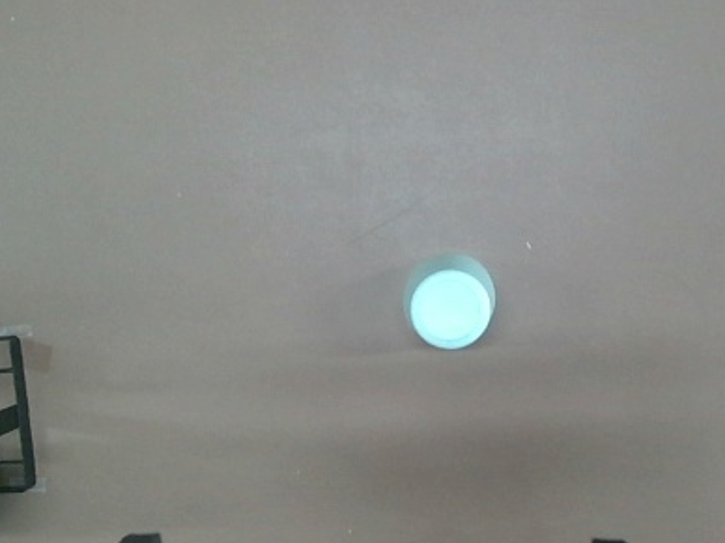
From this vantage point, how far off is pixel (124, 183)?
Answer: That's 60.7 cm.
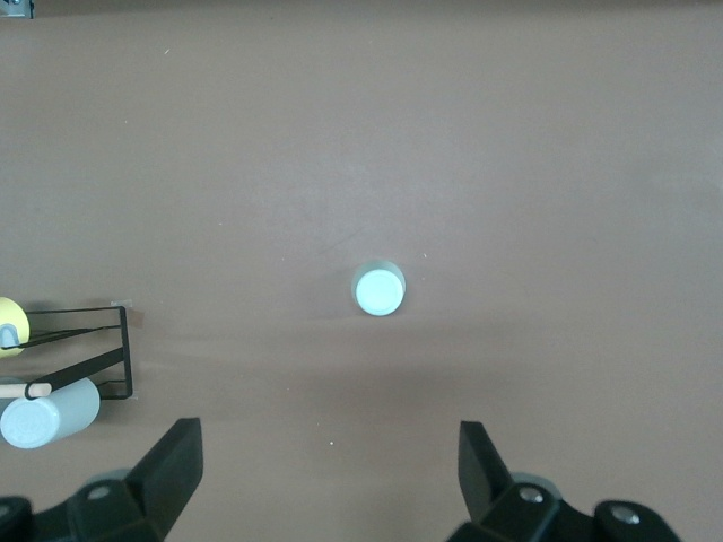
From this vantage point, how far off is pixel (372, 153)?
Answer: That's 59.5 cm.
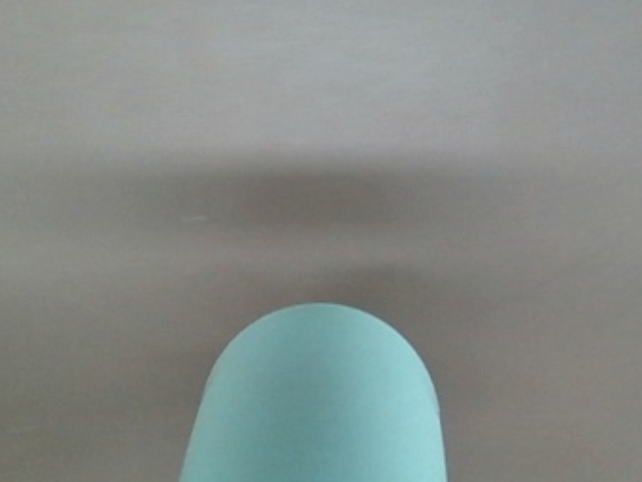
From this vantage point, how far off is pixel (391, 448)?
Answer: That's 14.8 cm.
